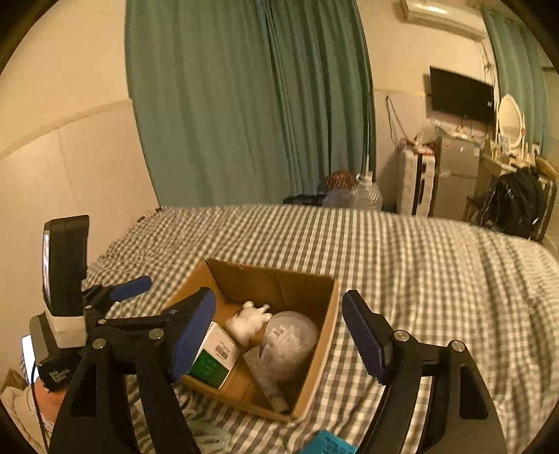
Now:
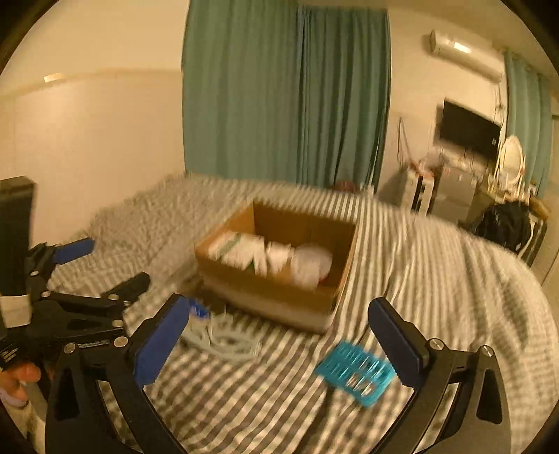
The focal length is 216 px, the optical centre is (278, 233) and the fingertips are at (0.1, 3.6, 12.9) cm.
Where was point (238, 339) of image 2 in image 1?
[206, 431]
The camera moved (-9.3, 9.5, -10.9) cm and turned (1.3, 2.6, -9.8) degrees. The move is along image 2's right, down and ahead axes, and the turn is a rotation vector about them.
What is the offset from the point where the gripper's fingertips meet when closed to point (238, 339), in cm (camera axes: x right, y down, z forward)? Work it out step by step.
Same point in image 1: (206, 431)
Lens distortion: too large to triangulate
Depth by eye ≈ 28.9 cm
Right of the camera ≈ -6.0 cm
Down from the camera ≈ 15.7 cm
Offset = (right, down, depth) - fingertips = (-6.0, 15.7, 28.9) - (0.1, 3.6, 12.9) = (-6.1, 12.1, 16.0) cm
Between the fingers? no
